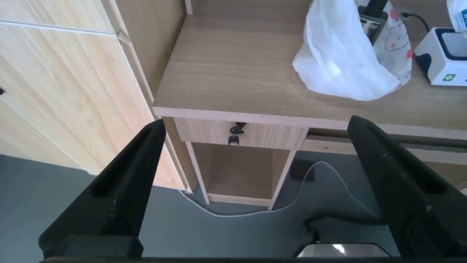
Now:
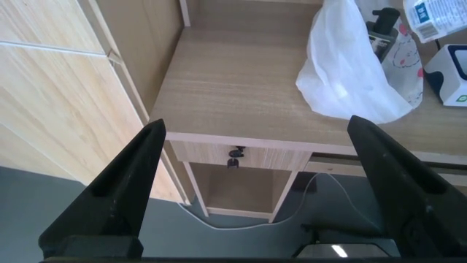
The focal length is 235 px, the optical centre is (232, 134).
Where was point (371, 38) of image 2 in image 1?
[362, 21]
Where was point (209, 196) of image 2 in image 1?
[210, 183]
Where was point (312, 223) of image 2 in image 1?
[310, 210]
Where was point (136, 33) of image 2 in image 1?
[142, 16]
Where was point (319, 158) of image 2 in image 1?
[315, 137]
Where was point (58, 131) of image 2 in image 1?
[66, 116]
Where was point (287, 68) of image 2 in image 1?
[284, 52]
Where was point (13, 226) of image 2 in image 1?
[20, 213]
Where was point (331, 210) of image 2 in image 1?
[329, 198]
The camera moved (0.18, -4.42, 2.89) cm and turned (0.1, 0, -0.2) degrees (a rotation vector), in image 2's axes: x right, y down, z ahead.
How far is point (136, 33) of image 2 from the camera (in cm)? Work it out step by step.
Match in image 1: (142, 16)
Lens distortion: small
Without the rotation = (142, 16) rotated by (-0.1, 0, 0.2) degrees = (142, 16)
Parallax in y = 16 - 33 = -17 px
Pixels from centre = 16 - 134 = -118 px
Depth = (focal length * move down - pixels from centre * move ahead) / parallax = (235 * (-4.42) - (-118) * 2.89) / (-17) = (-1038.7 - (-341.02)) / (-17) = -697.68 / (-17) = 41.0 cm
